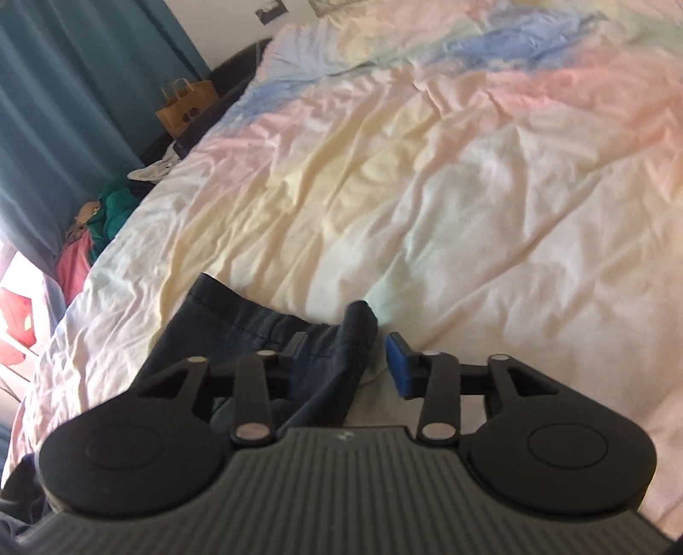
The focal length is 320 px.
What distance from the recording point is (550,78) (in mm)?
269

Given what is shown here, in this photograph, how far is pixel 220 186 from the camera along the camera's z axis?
439mm

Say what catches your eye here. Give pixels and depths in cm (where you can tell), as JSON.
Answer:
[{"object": "curtain", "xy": [64, 106]}, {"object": "bed", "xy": [469, 192], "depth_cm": 22.7}]

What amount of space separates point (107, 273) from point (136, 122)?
1369 millimetres

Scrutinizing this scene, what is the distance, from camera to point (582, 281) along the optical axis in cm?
14.8

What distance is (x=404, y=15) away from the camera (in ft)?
1.64

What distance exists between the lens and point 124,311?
1.174 ft

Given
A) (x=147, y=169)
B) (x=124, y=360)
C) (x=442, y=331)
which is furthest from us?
(x=147, y=169)

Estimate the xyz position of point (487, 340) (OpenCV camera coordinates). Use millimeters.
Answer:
(75, 40, 159)

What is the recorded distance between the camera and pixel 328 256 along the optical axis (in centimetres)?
25.8

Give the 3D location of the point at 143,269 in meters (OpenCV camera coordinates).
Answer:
(-0.307, 0.002, 0.404)

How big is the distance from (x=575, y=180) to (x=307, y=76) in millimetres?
652

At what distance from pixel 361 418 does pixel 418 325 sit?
0.217 feet

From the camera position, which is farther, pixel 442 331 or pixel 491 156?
pixel 491 156

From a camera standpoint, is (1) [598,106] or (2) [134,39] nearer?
(1) [598,106]

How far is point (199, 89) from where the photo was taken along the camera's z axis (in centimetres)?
129.4

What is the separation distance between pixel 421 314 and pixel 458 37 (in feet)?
1.77

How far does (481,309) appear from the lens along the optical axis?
0.563 feet
